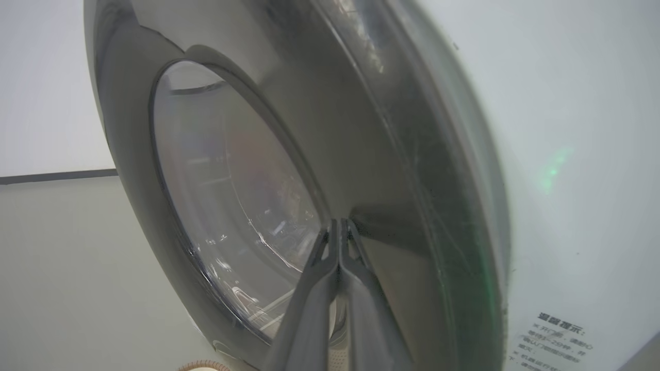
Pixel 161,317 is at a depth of 63.2 cm.
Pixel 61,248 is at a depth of 82.6 cm.
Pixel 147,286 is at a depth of 71.6 cm.
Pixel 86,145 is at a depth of 119.5 cm.
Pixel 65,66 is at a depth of 101.0 cm.
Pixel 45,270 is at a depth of 73.7 cm.
